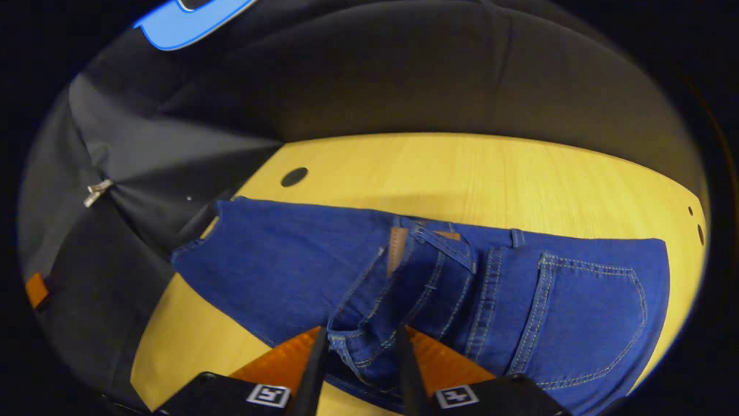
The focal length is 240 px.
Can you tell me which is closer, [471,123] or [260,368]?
[260,368]

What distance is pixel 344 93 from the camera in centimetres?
32.2

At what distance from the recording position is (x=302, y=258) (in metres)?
0.245

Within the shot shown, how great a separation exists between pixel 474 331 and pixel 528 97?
0.326 m

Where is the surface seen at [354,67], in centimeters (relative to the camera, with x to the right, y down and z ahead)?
(-1.8, -22.4, 26.9)

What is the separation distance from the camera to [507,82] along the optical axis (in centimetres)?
22.4

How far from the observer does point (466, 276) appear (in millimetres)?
154

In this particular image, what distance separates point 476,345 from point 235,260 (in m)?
0.304

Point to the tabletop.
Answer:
[473, 177]

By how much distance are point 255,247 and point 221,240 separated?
88 millimetres

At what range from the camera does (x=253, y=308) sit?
0.694 ft

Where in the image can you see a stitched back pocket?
(582, 308)

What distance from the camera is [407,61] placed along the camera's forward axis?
244mm

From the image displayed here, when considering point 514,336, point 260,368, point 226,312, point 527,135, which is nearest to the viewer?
point 260,368

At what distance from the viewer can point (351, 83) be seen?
11.78 inches

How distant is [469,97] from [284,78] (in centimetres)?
27.6

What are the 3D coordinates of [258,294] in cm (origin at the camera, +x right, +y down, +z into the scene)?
(-12.7, 10.9, 22.6)

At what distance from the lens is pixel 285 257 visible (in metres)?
0.254

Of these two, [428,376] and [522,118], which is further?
[522,118]
